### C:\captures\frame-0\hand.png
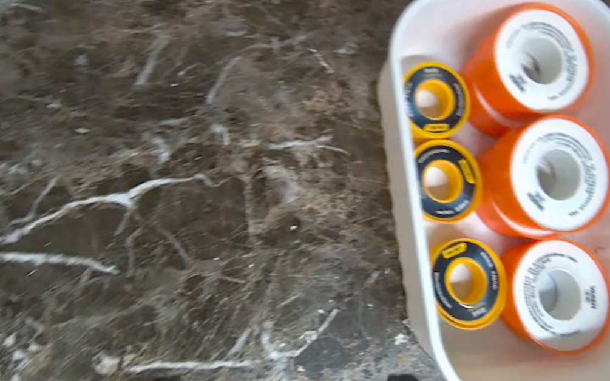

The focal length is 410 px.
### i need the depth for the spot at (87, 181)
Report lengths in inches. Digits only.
11.1

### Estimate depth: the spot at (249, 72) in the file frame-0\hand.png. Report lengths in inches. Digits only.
12.1

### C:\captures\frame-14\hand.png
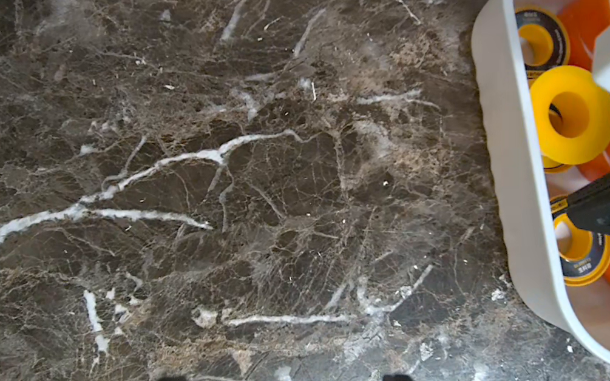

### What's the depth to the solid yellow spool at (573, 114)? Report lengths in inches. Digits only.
10.6

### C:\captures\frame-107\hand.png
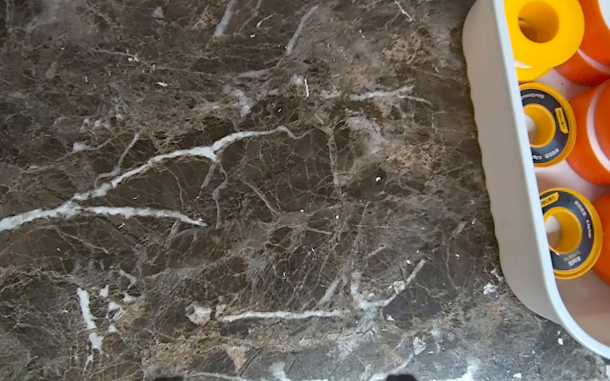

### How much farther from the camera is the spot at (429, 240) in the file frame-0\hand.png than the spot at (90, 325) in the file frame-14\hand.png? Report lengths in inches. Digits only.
1.6

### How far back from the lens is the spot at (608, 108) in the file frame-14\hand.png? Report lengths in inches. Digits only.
10.4

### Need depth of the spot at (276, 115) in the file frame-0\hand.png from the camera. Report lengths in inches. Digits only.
12.0

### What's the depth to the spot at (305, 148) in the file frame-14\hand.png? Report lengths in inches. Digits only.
11.4

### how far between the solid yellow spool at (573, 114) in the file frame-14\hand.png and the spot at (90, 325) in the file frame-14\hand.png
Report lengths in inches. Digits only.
13.4

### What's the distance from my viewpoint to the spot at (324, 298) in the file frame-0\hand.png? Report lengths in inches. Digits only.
11.7

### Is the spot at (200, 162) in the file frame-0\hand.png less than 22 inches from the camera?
yes

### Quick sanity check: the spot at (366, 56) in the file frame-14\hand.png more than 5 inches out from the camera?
yes

